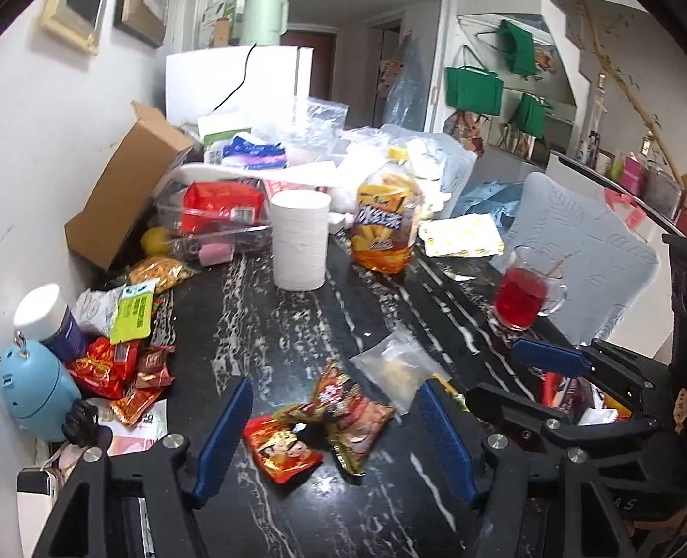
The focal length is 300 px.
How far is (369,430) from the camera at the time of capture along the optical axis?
0.727ft

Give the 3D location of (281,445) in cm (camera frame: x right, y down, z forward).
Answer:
(-5.0, 13.6, 21.3)

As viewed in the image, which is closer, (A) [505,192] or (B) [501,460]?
(B) [501,460]

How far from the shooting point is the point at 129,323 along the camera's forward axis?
276 millimetres

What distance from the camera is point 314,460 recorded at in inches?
8.60

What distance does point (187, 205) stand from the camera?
446 millimetres

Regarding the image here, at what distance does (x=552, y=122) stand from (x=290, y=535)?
10.536 ft

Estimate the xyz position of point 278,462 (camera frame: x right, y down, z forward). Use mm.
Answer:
(-52, 148, 203)

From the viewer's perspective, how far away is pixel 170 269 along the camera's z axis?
1.295 ft

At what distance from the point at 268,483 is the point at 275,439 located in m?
0.042

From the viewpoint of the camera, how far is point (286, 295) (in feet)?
1.354

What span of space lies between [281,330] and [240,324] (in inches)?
2.11

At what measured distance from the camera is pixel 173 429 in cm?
22.4

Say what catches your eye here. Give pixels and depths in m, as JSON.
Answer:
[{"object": "snack packets", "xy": [359, 427], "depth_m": 0.220}, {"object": "black marble table", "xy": [285, 315], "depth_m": 0.379}]

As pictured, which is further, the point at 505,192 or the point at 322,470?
the point at 505,192

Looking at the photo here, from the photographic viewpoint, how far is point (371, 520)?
0.184 meters

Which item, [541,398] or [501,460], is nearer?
[501,460]

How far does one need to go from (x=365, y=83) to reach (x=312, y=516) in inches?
131.35
